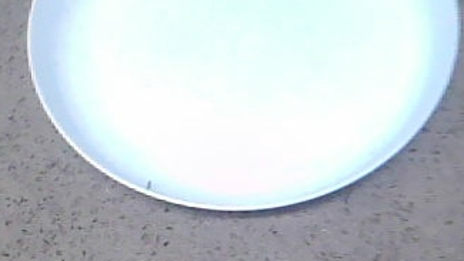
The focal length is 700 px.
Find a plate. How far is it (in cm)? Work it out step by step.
Position in the image: (237, 52)
Edges: (29, 52), (456, 52)
Apparent size = 456 - 29 = 427 px
True size ~ 18.2 cm
Depth = focal length * true size / apparent size = 700 * 18.2 / 427 = 29.8 cm
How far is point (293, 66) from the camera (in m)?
0.316
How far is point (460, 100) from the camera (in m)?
0.302
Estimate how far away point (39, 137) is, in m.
0.313
